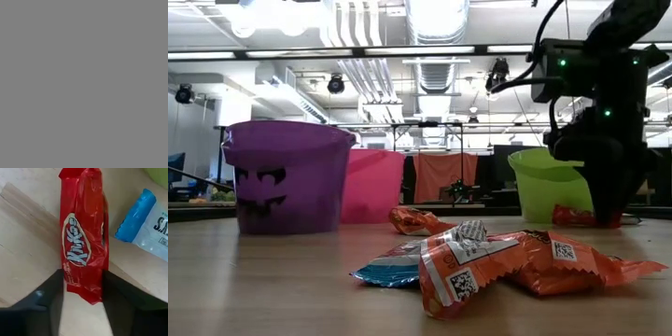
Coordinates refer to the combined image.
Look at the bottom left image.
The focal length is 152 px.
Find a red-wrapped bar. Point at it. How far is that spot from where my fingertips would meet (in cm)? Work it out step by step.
Where the fingertips would meet: pixel (85, 276), depth ≈ 10.9 cm
Red-wrapped bar: pixel (83, 238), depth ≈ 8.8 cm
Ahead = object depth - fingertip depth = 8.8 - 10.9 = -2.1 cm
Right of the fingertips ≈ -0.3 cm
Down from the fingertips ≈ -2.6 cm
Distance = √(ahead² + right² + down²) = √((-2.1)² + (-0.3)² + (-2.6)²) = 3.4 cm
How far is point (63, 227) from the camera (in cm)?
9.0
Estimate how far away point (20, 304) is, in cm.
5.9
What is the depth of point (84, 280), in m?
0.095
